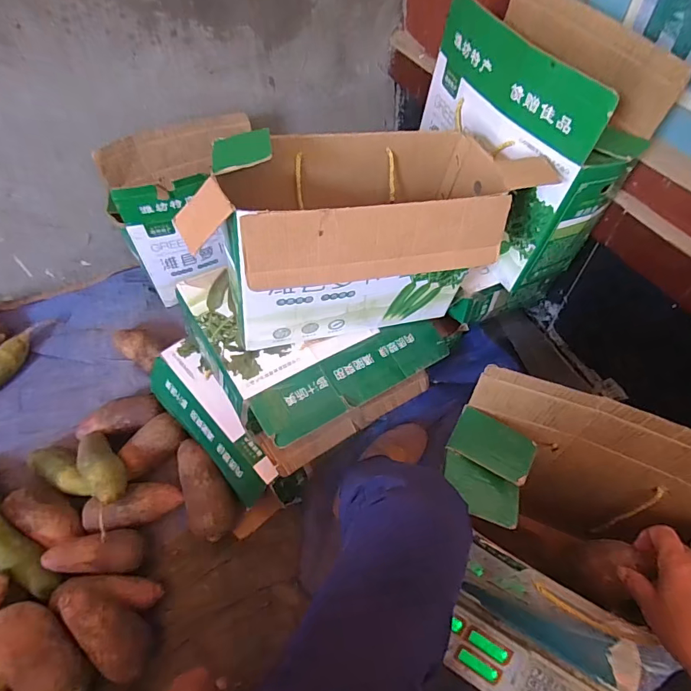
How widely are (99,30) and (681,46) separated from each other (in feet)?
3.073

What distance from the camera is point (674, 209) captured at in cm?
63.6

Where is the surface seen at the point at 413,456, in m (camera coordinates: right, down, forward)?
(0.134, 0.219, 0.854)

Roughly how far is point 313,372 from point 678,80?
1.990ft

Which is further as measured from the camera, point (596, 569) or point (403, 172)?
point (403, 172)

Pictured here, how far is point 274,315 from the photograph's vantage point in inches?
24.11

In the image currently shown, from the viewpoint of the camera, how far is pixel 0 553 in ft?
2.226

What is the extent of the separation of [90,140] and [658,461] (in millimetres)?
1124

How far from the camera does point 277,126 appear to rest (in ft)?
3.397

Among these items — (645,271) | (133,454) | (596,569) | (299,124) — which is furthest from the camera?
(299,124)

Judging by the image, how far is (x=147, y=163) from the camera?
935mm

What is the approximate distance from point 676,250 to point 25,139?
3.861 ft

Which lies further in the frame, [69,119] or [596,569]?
[69,119]

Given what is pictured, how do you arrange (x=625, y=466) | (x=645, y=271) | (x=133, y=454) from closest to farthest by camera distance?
(x=625, y=466), (x=645, y=271), (x=133, y=454)

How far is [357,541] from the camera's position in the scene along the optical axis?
0.406 metres

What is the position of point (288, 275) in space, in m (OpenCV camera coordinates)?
(-0.068, -0.083, 0.516)

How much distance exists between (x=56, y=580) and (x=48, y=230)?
75.0 cm

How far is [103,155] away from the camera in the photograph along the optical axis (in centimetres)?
87.9

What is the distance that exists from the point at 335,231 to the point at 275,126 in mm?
679

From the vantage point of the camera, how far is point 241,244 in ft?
1.581

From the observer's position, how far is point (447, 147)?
0.634 meters

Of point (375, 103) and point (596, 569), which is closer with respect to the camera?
point (596, 569)

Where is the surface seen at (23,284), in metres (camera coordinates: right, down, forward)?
(-0.794, -0.149, 1.073)
